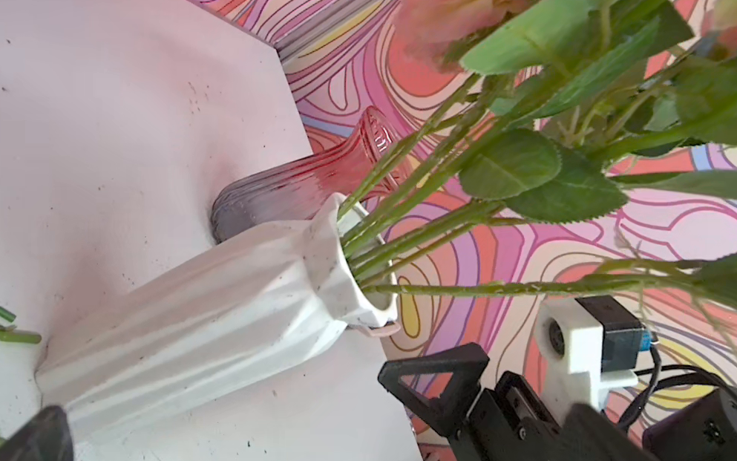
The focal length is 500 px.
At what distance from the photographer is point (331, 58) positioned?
0.94 m

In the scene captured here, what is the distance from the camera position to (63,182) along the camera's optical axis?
0.40 meters

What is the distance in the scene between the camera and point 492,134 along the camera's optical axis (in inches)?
7.91

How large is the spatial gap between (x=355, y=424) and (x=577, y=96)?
0.58 meters

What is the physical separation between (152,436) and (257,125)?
0.45 metres

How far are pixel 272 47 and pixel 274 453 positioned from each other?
64.6 centimetres

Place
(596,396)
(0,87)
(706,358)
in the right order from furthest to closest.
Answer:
1. (706,358)
2. (0,87)
3. (596,396)

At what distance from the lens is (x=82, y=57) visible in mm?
457

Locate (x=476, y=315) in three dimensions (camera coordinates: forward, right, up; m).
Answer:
(0.847, 0.166, -0.118)

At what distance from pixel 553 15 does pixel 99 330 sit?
1.000 ft

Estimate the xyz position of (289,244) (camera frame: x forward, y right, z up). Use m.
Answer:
(0.270, -0.043, -0.006)

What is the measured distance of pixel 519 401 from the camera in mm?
368

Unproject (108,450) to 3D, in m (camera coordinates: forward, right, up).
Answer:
(0.364, -0.188, -0.145)

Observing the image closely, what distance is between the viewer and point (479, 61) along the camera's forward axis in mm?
165

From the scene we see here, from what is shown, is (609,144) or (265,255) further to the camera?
(265,255)

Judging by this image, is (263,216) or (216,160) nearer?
(263,216)

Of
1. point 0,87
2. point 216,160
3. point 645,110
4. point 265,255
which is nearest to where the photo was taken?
point 645,110

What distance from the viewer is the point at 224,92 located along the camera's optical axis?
682 mm

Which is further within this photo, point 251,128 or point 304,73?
point 304,73

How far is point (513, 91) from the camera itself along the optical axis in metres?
0.19

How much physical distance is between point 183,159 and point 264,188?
0.349 feet

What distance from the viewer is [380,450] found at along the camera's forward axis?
2.343 feet

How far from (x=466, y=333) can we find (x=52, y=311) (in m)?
0.64
